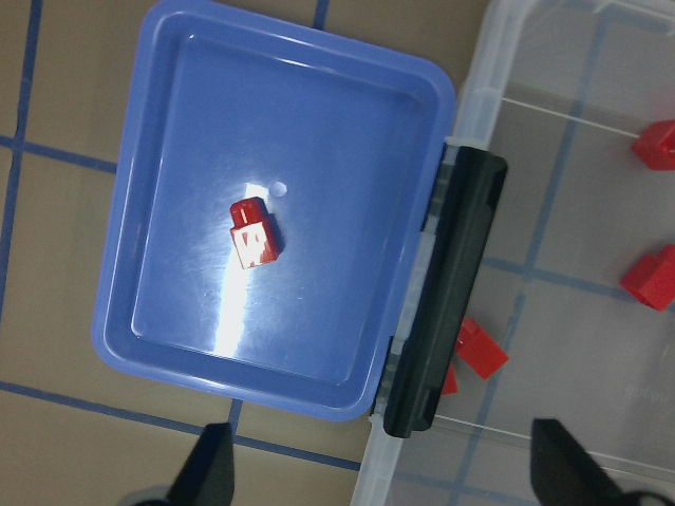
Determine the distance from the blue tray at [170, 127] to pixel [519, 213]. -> ~32.2 centimeters.
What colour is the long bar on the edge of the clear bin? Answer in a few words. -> Black
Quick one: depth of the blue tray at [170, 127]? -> ~43.2 centimeters.
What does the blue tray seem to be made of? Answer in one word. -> Plastic
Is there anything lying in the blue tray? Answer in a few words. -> Yes, there is.
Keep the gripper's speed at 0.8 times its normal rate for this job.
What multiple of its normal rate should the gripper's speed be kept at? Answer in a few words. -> 0.8 times
